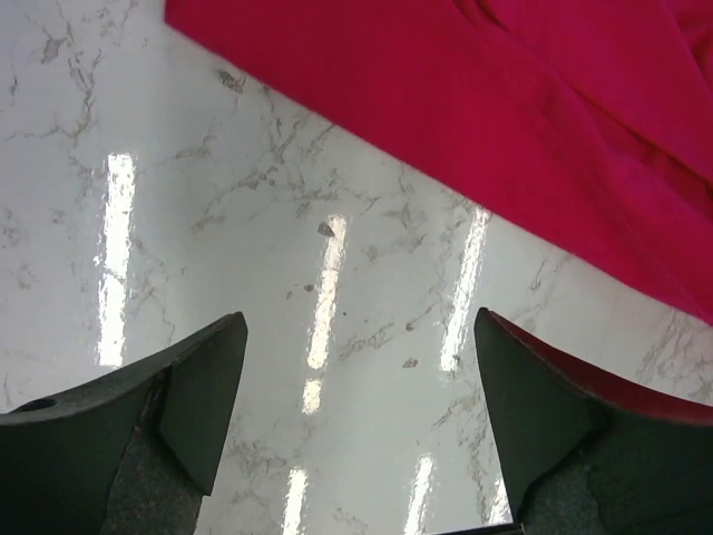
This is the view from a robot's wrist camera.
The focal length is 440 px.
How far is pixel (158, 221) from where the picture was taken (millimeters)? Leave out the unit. 208
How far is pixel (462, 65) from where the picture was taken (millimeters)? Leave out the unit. 240
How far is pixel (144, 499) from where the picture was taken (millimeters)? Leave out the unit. 81
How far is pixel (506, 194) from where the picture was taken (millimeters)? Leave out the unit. 270
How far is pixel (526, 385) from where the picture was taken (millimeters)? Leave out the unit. 102
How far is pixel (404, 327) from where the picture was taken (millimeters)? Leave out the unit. 271
